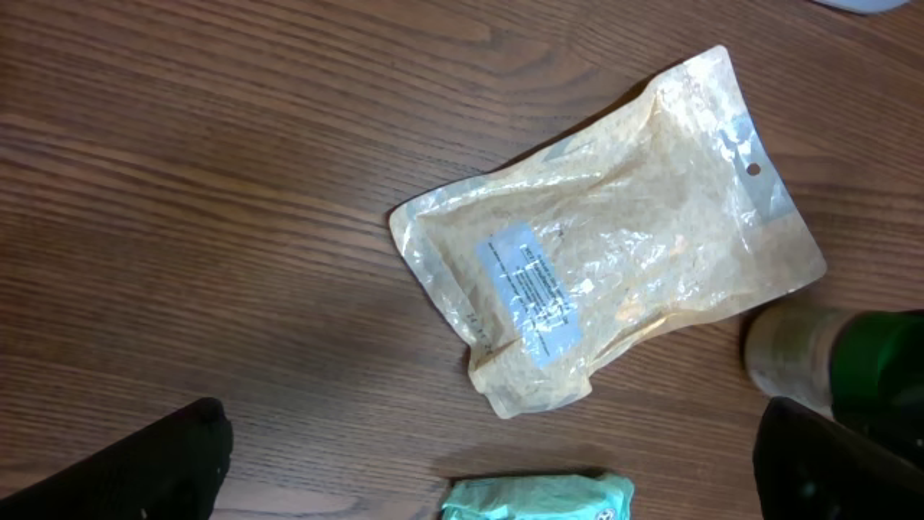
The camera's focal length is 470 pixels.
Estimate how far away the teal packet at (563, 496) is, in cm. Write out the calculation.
Physical size ≈ 11.3 cm
Edges: (448, 496), (631, 496)
Apparent size = 631 − 448 = 183 px
Distance from the camera = focal length × physical size / apparent size = 470 × 11.3 / 183 = 29.0 cm
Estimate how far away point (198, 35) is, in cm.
23.9
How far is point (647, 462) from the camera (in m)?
0.312
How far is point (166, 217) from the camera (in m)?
0.241
